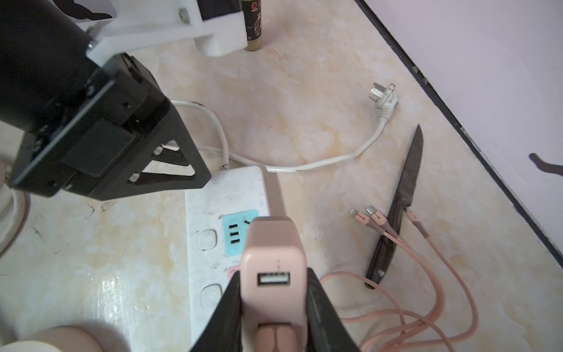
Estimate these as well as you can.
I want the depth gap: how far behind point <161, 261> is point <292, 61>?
0.116 meters.
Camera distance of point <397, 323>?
0.191 meters.
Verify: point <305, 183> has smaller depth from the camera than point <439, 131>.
Yep.
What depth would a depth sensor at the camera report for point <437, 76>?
0.327 meters.
